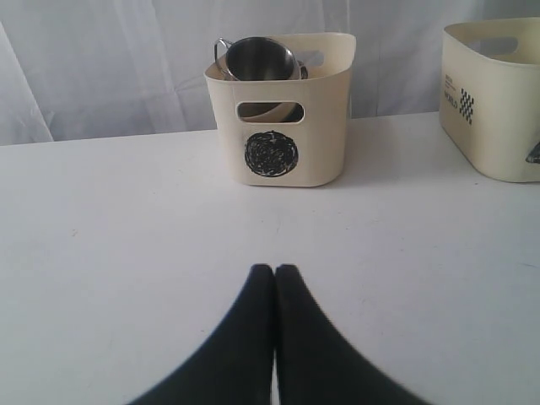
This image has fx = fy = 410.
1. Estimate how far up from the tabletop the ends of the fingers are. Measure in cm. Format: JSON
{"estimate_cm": 18.0}
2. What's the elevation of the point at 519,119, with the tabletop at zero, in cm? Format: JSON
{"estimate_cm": 8.7}
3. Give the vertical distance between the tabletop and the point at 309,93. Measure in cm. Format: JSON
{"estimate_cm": 12.9}
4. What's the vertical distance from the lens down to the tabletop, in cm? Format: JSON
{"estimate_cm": 26.6}
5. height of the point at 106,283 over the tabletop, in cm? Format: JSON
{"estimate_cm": 0.0}
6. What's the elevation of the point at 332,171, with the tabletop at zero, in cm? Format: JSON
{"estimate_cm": 1.9}
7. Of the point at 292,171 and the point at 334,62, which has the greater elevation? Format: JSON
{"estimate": "point at 334,62"}
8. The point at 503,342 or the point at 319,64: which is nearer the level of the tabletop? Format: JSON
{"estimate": "point at 503,342"}
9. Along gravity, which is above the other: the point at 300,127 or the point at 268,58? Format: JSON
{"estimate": "point at 268,58"}
